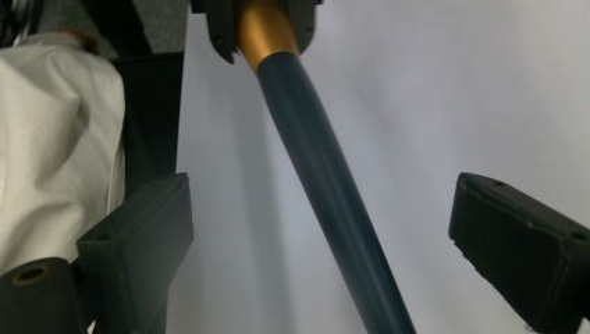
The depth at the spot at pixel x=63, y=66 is 11 inches.
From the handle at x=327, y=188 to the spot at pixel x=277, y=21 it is 3 inches.
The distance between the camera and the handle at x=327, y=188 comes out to 4 inches.
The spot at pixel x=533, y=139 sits 8 inches from the camera.
